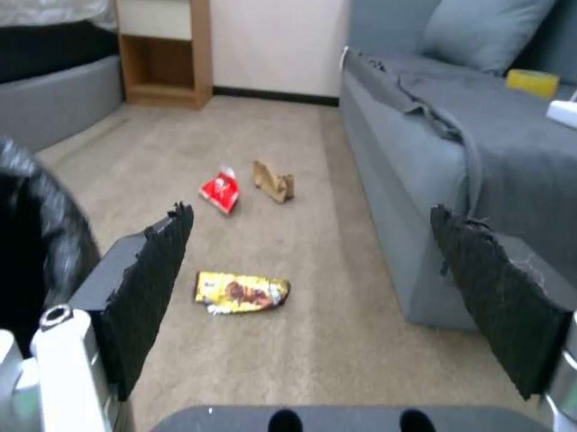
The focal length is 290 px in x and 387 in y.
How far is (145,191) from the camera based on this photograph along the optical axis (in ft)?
3.100

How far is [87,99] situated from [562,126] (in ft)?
5.335

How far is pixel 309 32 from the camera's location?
177.1cm

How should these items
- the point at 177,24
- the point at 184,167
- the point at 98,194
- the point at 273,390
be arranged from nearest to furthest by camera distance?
1. the point at 273,390
2. the point at 98,194
3. the point at 184,167
4. the point at 177,24

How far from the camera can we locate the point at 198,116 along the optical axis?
1.560 meters

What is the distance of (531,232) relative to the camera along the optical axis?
1.456ft

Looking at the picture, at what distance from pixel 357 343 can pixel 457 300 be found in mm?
206

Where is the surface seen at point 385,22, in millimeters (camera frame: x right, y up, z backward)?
(526, 794, -1592)

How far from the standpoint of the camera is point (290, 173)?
112.7 cm

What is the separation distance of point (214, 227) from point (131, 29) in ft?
3.821

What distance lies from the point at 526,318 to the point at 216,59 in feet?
6.528

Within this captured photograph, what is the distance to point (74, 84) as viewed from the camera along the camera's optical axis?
1223 mm

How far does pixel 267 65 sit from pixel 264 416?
1.950 meters

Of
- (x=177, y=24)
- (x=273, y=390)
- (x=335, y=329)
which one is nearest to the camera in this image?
(x=273, y=390)

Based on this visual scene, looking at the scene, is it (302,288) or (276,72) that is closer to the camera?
(302,288)

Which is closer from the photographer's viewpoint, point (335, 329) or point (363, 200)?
point (335, 329)

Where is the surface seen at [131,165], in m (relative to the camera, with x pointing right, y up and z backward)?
(-0.578, 0.138, -1.068)

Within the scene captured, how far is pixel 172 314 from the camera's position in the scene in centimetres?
59.1

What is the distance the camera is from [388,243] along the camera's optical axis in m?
0.731

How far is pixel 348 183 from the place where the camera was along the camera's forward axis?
109.1cm

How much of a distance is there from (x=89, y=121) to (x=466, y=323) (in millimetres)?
1540

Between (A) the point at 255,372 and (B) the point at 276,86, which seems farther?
(B) the point at 276,86

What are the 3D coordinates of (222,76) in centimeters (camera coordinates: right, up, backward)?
(-43.1, 67.5, -188.1)
